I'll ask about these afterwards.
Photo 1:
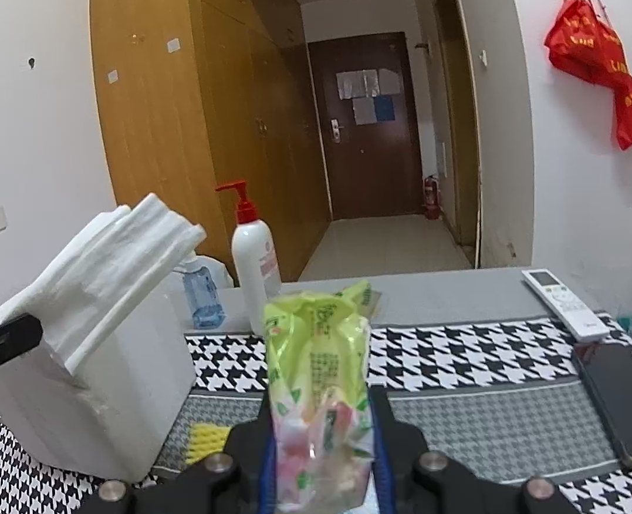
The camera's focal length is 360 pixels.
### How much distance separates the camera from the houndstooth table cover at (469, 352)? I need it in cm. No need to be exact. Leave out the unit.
36

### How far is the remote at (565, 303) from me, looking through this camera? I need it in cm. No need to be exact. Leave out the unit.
38

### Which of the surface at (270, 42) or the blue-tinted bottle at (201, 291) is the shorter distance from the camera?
blue-tinted bottle at (201, 291)

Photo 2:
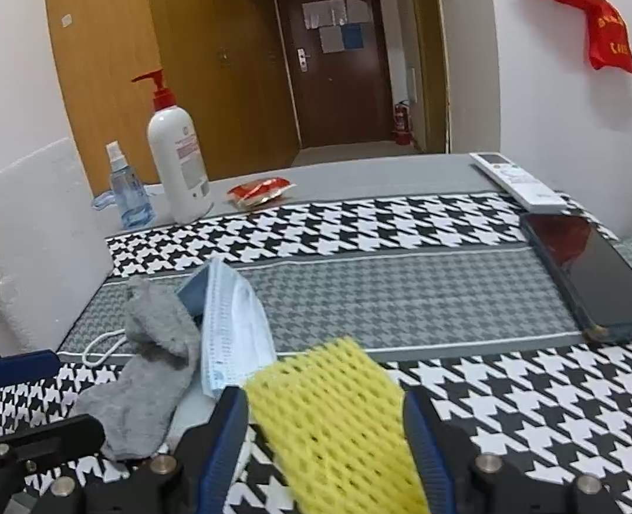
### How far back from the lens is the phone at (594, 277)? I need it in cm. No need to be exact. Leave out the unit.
20

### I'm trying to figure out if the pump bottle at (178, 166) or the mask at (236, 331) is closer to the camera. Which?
mask

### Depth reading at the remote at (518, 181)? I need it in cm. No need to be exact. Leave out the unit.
35

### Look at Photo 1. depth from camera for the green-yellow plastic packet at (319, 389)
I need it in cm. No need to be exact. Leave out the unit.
10

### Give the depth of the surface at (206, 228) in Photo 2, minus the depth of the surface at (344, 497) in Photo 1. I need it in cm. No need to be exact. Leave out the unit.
32

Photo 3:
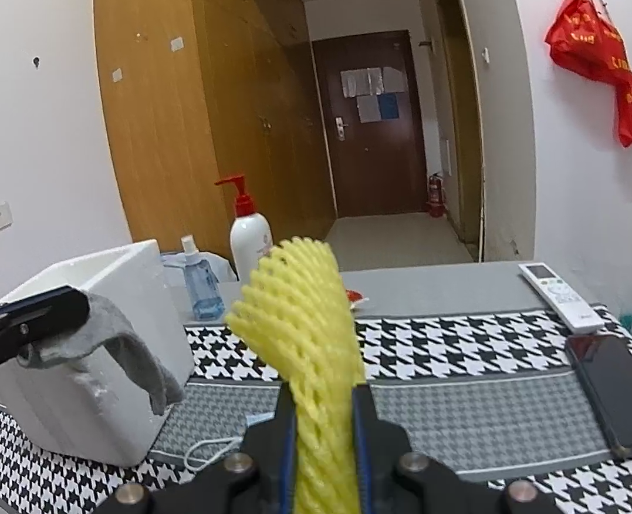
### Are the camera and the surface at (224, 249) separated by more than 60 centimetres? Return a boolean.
true

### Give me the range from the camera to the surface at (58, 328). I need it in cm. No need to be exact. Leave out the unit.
14

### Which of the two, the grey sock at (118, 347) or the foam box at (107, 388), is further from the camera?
foam box

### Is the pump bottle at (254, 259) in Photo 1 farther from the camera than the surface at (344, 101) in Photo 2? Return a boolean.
false

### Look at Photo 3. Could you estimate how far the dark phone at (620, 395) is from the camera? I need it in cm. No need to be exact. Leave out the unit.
22

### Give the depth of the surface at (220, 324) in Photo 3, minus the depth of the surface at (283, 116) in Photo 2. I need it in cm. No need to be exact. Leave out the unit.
-274

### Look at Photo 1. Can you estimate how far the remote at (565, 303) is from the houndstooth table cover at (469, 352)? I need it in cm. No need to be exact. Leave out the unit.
16

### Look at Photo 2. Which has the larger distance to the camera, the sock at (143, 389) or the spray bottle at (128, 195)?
spray bottle

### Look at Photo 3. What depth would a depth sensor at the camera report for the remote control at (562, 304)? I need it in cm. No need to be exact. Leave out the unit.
36

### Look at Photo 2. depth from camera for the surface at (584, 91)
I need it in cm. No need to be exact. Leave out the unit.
96

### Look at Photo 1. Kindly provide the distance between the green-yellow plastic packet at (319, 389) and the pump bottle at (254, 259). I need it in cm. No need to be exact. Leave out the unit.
34

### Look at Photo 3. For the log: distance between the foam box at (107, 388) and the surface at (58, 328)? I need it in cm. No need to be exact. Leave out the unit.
13

